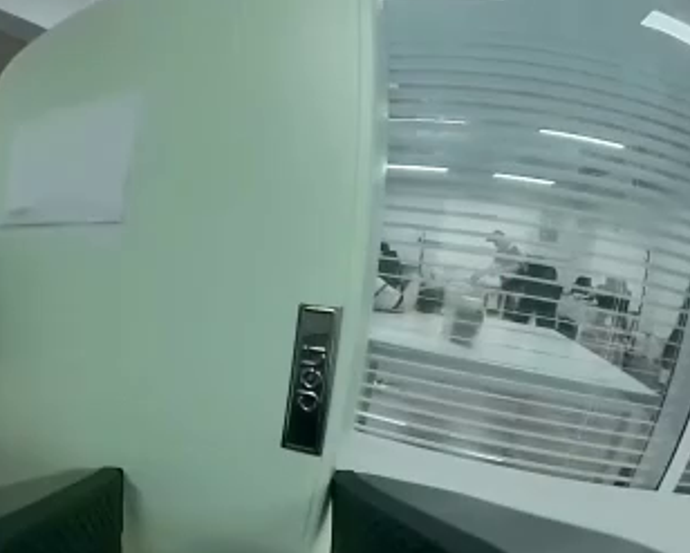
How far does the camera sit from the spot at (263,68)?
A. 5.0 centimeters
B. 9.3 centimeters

B. 9.3 centimeters

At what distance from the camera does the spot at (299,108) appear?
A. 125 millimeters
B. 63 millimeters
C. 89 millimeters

C. 89 millimeters

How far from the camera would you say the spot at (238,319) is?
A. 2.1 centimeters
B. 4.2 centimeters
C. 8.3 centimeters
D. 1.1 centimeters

C. 8.3 centimeters

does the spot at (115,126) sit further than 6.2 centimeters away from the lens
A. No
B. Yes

B. Yes

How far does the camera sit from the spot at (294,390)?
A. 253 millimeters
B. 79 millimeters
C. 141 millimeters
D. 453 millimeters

B. 79 millimeters

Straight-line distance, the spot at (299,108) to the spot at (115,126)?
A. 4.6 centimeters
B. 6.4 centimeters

B. 6.4 centimeters

